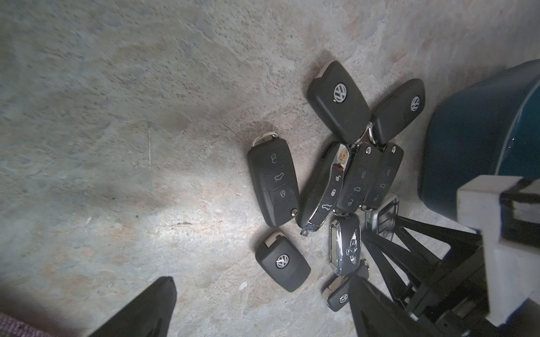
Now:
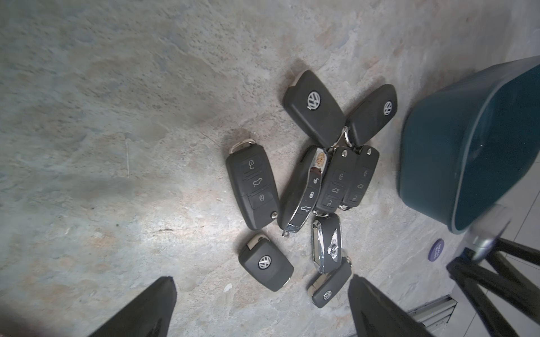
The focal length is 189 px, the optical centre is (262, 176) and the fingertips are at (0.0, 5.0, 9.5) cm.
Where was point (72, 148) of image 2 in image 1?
[95, 135]
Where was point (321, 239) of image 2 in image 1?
[339, 239]
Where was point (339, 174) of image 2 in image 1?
[361, 172]
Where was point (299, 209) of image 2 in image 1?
[320, 207]
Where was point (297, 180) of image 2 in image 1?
[318, 177]
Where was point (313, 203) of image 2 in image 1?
[334, 202]
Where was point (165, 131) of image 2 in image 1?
[187, 121]
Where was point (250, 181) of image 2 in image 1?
[272, 176]
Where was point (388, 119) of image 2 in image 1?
[415, 115]
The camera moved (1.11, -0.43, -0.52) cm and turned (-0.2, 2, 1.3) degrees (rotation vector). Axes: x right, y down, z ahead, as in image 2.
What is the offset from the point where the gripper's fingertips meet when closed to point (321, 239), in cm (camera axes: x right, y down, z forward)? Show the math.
In image 1: (339, 239)
Lens distortion: small
Without the rotation = (339, 239) rotated by (0.2, -2, -1.3) degrees = (333, 236)
Parallax in x = 333 − 321 = 12 px
Pixels from centre = 333 − 262 = 71 px
Depth = (focal length × move right − pixels from centre × move ahead) / parallax = (189 × 1.11 − 71 × (-0.52)) / 12 = (209.79 − (-36.92)) / 12 = 246.71 / 12 = 20.6 cm
Right of the camera ≈ 6.4 cm
Down from the camera ≈ 6.4 cm
From the fingertips = (right, down, depth) − fingertips = (6.4, 6.4, 20.6) − (0.0, 5.0, 9.5) = (6.4, 1.4, 11.1) cm
Between the fingers? no
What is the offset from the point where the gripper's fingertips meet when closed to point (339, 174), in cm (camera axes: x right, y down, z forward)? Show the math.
In image 1: (361, 172)
Lens distortion: small
Without the rotation = (361, 172) rotated by (0.2, -2, -1.3) degrees = (353, 169)
Parallax in x = 353 − 339 = 14 px
Pixels from centre = 353 − 262 = 91 px
Depth = (focal length × move right − pixels from centre × move ahead) / parallax = (189 × 1.11 − 91 × (-0.52)) / 14 = (209.79 − (-47.32)) / 14 = 257.11 / 14 = 18.4 cm
Right of the camera = (x − centre x) × depth / focal length = (339 − 262) × 18.4 / 189 = 7.5 cm
Down from the camera = (y − centre y) × depth / focal length = (174 − 176) × 18.4 / 189 = -0.2 cm
From the fingertips = (right, down, depth) − fingertips = (7.5, -0.2, 18.4) − (0.0, 5.0, 9.5) = (7.5, -5.2, 8.9) cm
Between the fingers? no
